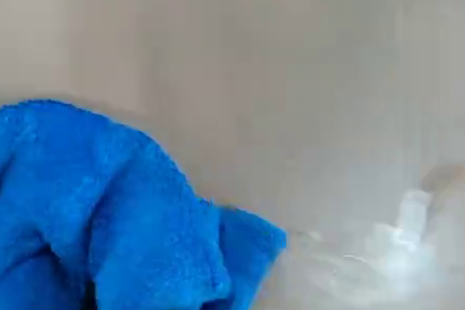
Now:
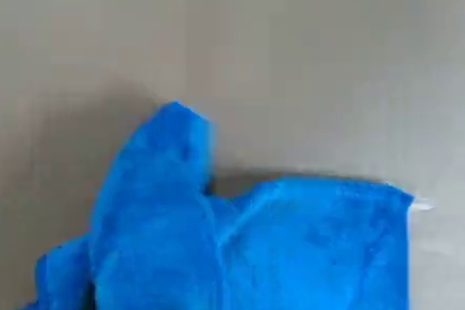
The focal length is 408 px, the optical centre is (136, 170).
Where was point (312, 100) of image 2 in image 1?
[41, 72]
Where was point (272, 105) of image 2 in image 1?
out of view
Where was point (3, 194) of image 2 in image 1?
out of view
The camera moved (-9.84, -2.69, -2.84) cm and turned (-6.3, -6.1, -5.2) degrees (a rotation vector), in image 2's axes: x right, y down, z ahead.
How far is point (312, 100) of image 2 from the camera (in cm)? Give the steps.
Match in image 1: (41, 72)
Lens distortion: small
Without the rotation = (41, 72) rotated by (6.3, 6.1, 5.2) degrees = (95, 19)
Shift in x = 95 - 312 = -217 px
Pixels from centre = 95 - 136 = -41 px
Depth = (focal length * move right - pixels from centre * move ahead) / shift = (408 * (-9.84) - (-41) * (-2.84)) / (-217) = (-4014.72 - 116.44) / (-217) = -4131.16 / (-217) = 19.0 cm
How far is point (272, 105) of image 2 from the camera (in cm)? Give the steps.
Match in image 1: out of view, so can't triangulate
Estimated depth ~ 18.7 cm
